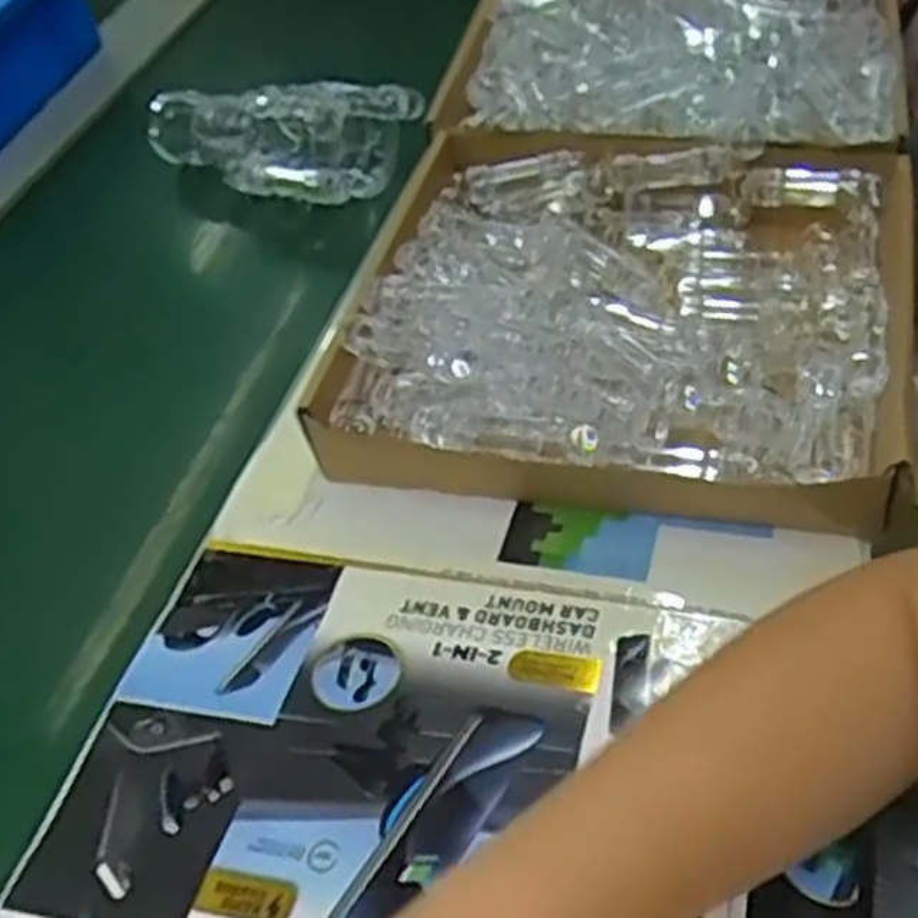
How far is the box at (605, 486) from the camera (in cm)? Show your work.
Edges: (305, 382), (909, 451)
True size ≈ 35.2 cm
Apparent size = sqrt((909 - 305)^2 + (451 - 382)^2) = 608 px
Focal length ≈ 1020 px
Depth = focal length * true size / apparent size = 1020 * 35.2 / 608 = 59.1 cm
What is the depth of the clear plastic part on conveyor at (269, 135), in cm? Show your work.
Edges: (147, 107), (426, 107)
True size ≈ 20.5 cm
Apparent size = 426 - 147 = 279 px
Depth = focal length * true size / apparent size = 1020 * 20.5 / 279 = 74.9 cm
